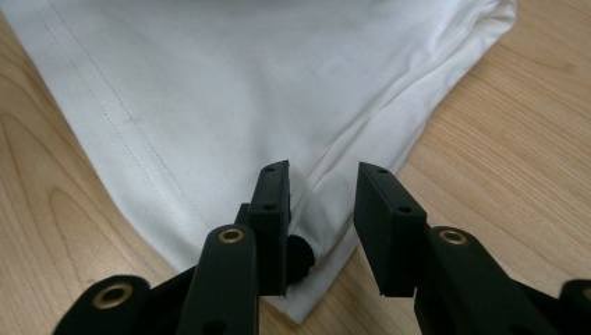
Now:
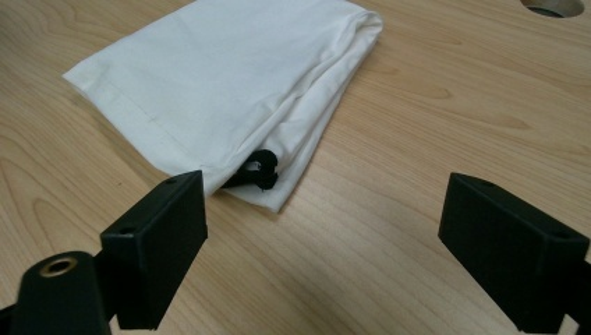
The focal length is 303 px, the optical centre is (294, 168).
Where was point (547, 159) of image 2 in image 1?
out of view
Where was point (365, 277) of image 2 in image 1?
out of view
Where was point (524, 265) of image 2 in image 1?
on the gripper
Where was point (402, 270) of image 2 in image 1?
out of view
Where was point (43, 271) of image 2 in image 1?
on the gripper
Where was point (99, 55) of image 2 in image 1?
out of view
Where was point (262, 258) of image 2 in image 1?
out of view
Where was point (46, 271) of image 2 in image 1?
on the gripper
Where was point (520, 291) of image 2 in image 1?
on the gripper
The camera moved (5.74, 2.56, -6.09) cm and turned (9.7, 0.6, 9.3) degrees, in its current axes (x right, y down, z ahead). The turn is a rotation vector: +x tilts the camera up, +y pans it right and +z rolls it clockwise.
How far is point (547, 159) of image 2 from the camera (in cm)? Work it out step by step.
Same point in image 1: out of view, so can't triangulate
Depth ≈ 17.6 cm
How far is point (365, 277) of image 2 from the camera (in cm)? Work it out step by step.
Same point in image 1: out of view, so can't triangulate
Depth ≈ 14.3 cm
